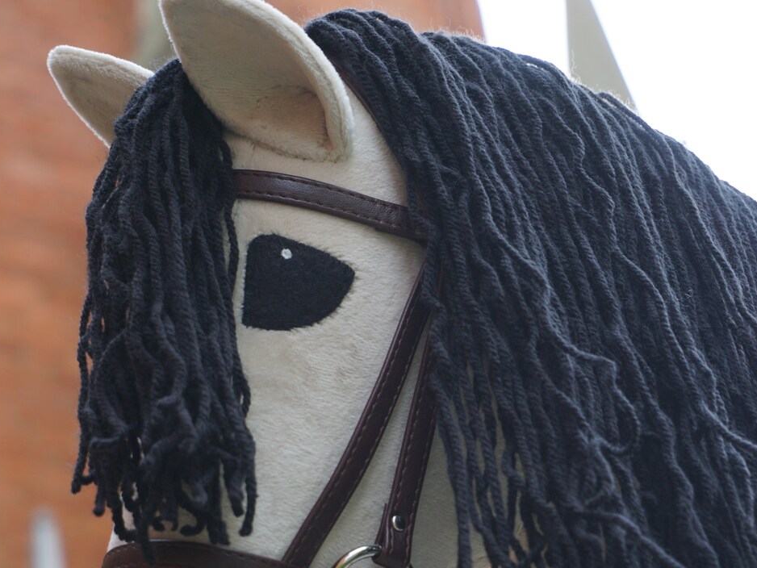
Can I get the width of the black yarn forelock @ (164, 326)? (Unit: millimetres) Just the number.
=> 58
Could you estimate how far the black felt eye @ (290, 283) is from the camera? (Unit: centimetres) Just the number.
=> 101.1
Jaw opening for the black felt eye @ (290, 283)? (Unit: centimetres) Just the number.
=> 4.3
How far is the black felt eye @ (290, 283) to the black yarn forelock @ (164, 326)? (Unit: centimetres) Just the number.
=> 6.3
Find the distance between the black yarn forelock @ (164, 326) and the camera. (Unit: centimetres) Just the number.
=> 97.6
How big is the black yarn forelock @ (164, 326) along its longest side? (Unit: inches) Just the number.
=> 7.5
